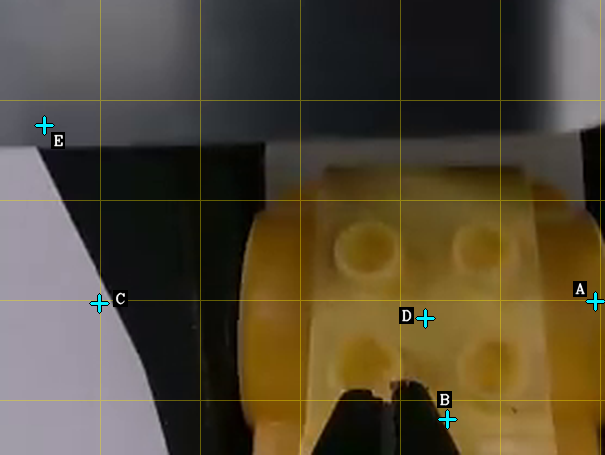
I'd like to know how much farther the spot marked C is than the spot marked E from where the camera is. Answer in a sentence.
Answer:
With the spot marked E set to zero depth, the spot marked C sits at 9.2 cm.
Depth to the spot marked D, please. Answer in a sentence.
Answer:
The spot marked D appears at a camera distance of 10.5 cm.
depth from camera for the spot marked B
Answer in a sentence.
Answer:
The spot marked B lies at roughly 10.2 cm from the camera.
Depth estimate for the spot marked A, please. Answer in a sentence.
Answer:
The camera is separated from the spot marked A by 11.2 cm.
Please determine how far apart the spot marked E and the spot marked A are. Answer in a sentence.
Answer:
Measured in 3D, the distance from the spot marked E to the spot marked A is 7.4 cm.
